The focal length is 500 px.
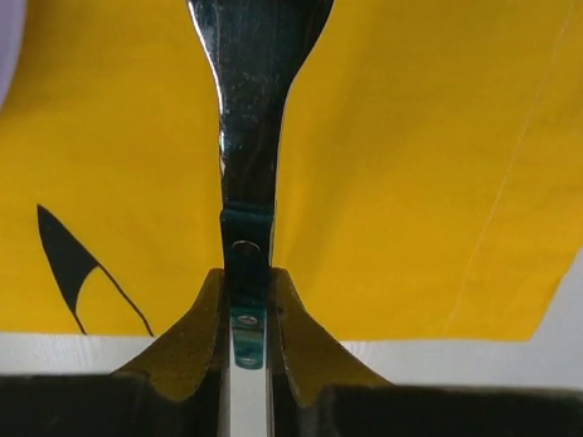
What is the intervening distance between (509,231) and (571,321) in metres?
0.075

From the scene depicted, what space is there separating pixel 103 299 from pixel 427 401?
211 mm

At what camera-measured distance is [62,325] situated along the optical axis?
0.760 feet

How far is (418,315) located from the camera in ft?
0.766

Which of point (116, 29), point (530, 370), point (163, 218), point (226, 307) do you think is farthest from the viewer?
point (530, 370)

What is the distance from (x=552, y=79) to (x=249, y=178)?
0.378 ft

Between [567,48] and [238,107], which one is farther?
[567,48]

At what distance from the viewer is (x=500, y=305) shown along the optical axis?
0.759 ft

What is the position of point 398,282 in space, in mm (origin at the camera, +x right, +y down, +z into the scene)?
(47, 28, 219)

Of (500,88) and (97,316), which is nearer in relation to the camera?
(500,88)

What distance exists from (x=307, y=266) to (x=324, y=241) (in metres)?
0.015

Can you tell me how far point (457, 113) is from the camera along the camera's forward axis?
168mm

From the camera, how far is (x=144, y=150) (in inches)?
6.79

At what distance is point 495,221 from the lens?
7.82 inches

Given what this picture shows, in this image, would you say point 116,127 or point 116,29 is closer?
point 116,29

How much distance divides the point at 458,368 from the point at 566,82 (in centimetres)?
15.8

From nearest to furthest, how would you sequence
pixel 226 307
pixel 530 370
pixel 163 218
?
pixel 226 307 < pixel 163 218 < pixel 530 370

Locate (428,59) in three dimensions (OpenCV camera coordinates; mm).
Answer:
(43, -50, 156)

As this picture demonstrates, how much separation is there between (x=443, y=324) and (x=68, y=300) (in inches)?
6.91

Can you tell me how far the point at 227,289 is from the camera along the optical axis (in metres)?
0.124

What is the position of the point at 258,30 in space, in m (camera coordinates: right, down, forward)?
(-0.006, -0.032, 0.084)

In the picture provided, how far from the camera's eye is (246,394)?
27.4cm

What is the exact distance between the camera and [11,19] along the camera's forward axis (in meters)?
0.124
